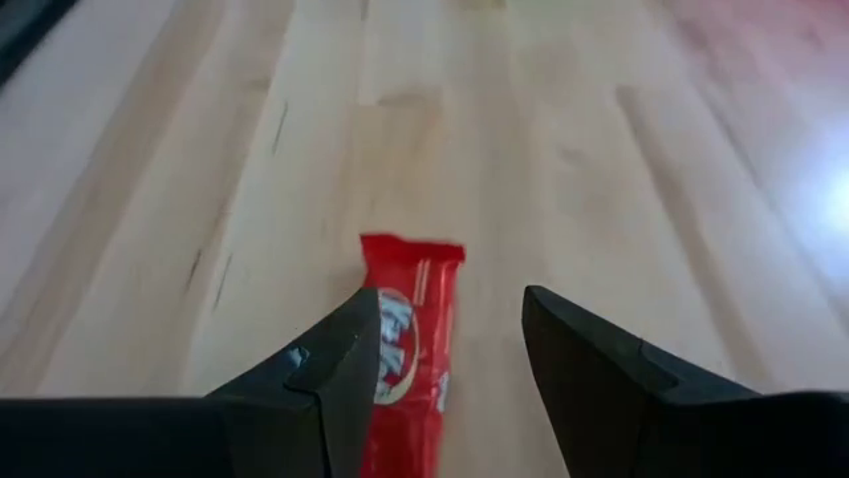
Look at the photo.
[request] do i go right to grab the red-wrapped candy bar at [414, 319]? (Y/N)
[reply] N.
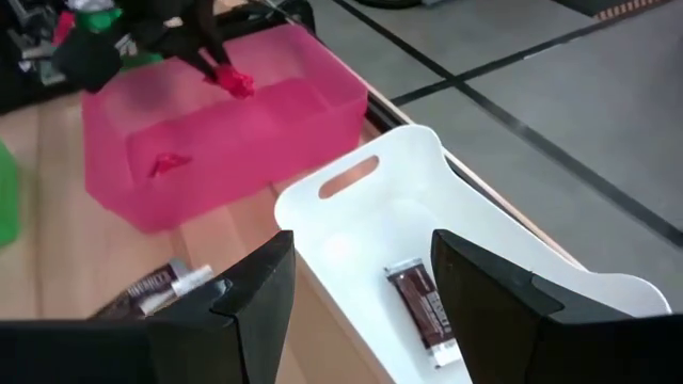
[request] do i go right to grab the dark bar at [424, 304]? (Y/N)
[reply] Y.
